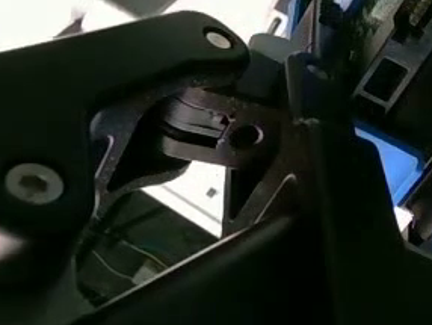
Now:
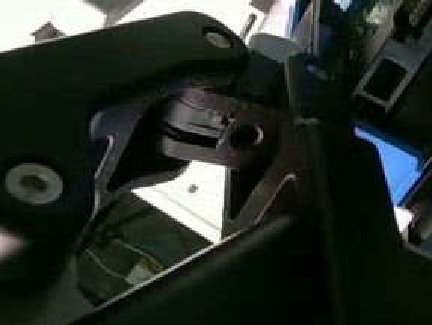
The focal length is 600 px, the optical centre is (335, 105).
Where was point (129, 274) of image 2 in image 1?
[134, 275]
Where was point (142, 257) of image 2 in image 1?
[148, 258]
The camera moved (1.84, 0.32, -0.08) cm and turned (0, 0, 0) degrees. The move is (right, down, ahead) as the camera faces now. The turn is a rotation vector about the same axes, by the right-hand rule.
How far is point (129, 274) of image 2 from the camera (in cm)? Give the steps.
Same point in image 1: (134, 275)
Lens distortion: small
With the camera's turn undone = (134, 275) rotated by (0, 0, 0) degrees = (134, 275)
Shift in x = 134 − 129 = 5 px, too small to triangulate
Depth by eye ≈ 177.4 cm
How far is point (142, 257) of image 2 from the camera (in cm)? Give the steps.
Same point in image 1: (148, 258)
Lens distortion: small
With the camera's turn undone = (148, 258) rotated by (0, 0, 0) degrees = (148, 258)
Shift in x = 148 − 142 = 6 px, too small to triangulate
Depth by eye ≈ 173.1 cm
